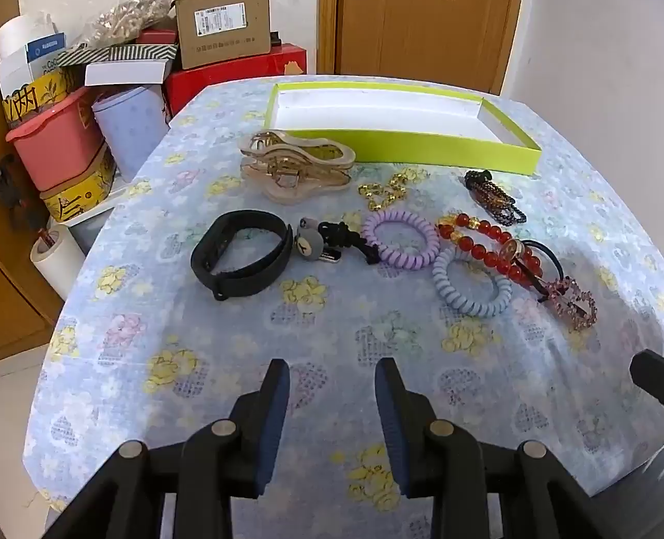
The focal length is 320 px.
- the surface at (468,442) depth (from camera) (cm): 6.6
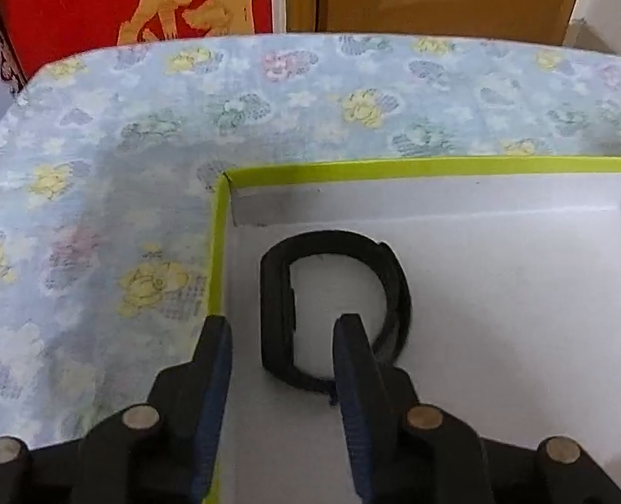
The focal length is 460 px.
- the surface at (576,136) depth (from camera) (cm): 24.3
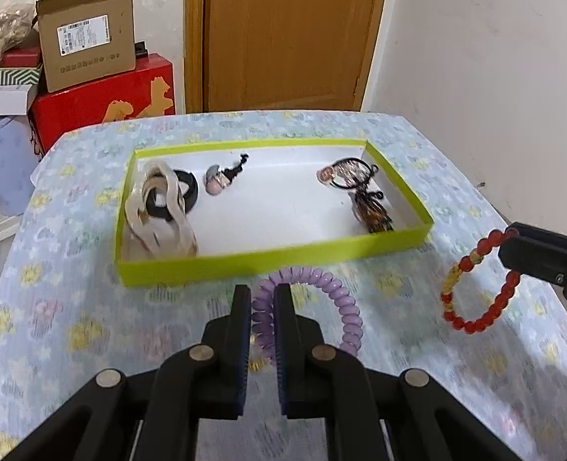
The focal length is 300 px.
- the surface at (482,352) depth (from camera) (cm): 20.9
